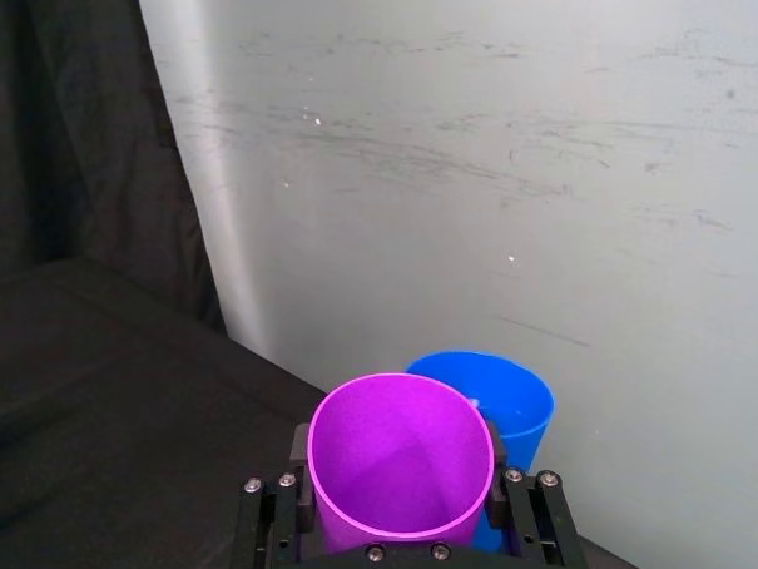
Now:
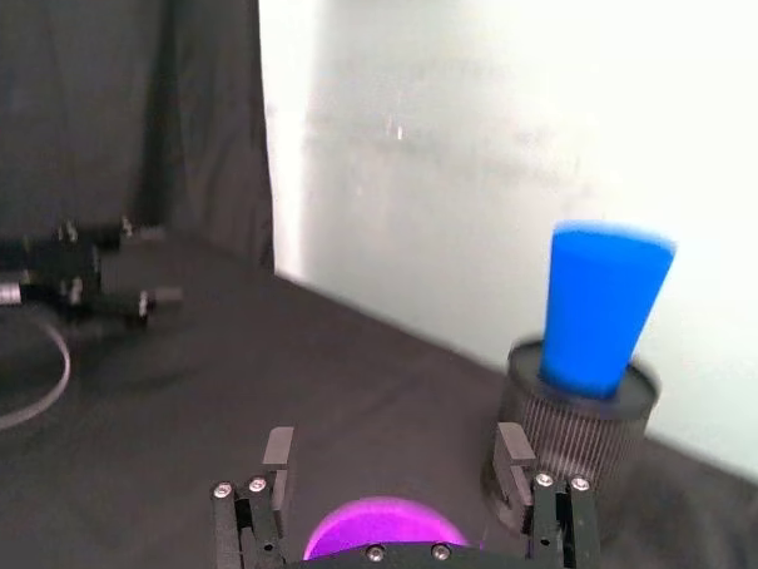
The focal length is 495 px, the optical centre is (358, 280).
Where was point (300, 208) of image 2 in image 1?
[230, 206]
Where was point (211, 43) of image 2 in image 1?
[85, 35]
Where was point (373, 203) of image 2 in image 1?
[303, 200]
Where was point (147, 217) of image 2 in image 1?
[48, 247]
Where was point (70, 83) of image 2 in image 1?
out of view
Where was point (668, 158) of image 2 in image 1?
[612, 147]
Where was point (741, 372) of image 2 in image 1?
[703, 384]
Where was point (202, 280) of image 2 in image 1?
[94, 336]
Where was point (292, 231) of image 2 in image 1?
[227, 230]
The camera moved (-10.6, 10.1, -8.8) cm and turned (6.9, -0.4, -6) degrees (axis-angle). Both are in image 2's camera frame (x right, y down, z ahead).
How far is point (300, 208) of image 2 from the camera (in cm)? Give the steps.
In image 1: (230, 206)
Lens distortion: small
Without the rotation = (230, 206) rotated by (-6.9, 0.4, 6) degrees = (240, 254)
Shift in x = 240 - 300 = -60 px
Pixels from centre = 240 - 358 = -118 px
Depth = (focal length · move right - pixels from centre · move ahead) / shift = (495 · (-10.6) - (-118) · (-8.8)) / (-60) = (-5247 - 1038.4) / (-60) = -6285.4 / (-60) = 104.8 cm
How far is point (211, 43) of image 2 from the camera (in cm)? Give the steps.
In image 1: (85, 35)
Lens distortion: small
Without the rotation = (85, 35) rotated by (-6.9, 0.4, 6) degrees = (126, 81)
Shift in x = 126 - 211 = -85 px
Pixels from centre = 126 - 358 = -232 px
Depth = (focal length · move right - pixels from centre · move ahead) / shift = (495 · (-10.6) - (-232) · (-8.8)) / (-85) = (-5247 - 2041.6) / (-85) = -7288.6 / (-85) = 85.7 cm
